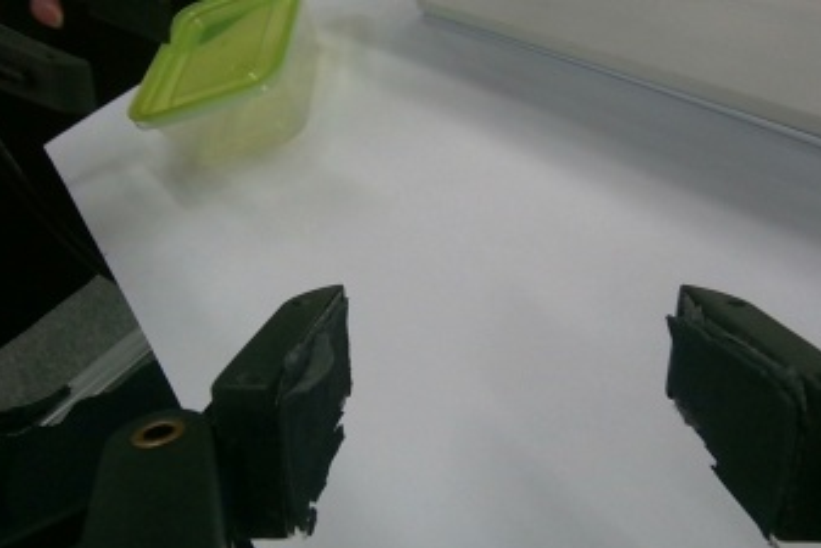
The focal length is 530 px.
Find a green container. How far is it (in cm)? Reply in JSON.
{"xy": [227, 62], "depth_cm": 36.5}
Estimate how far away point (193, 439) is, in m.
0.07
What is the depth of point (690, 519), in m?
0.17
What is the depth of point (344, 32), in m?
0.42
